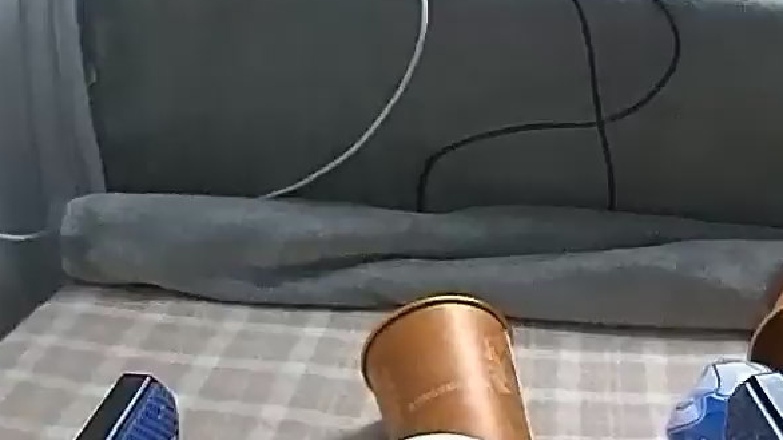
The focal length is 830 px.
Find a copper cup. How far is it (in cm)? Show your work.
Pixel: (434, 357)
Endpoints: (381, 416), (518, 386)
Span in the image = sqrt((518 - 381)^2 + (416 - 386)^2) = 140 px
Real span ≈ 5.9 cm
Distance = focal length * real span / span in the image = 830 * 5.9 / 140 = 35.0 cm
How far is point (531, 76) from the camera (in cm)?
48.8
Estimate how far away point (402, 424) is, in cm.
32.7
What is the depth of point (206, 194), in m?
0.539
